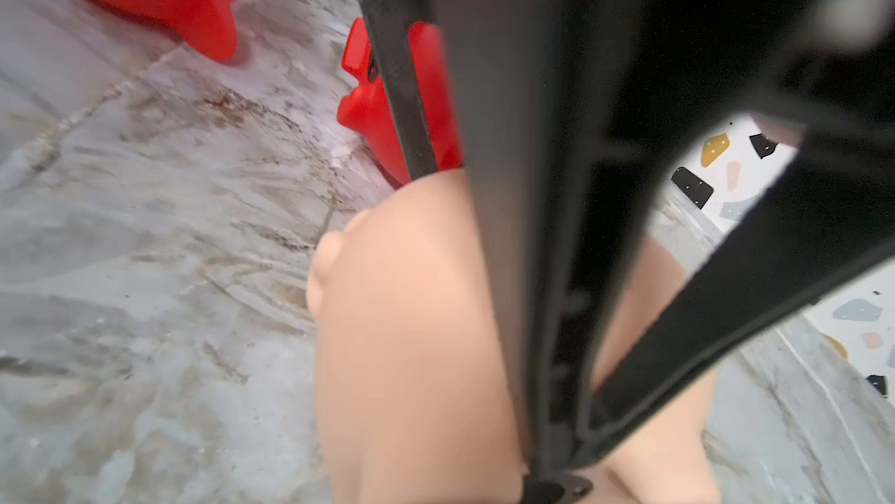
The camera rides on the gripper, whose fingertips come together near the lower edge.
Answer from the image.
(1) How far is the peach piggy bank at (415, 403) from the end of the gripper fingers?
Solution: Approximately 45mm
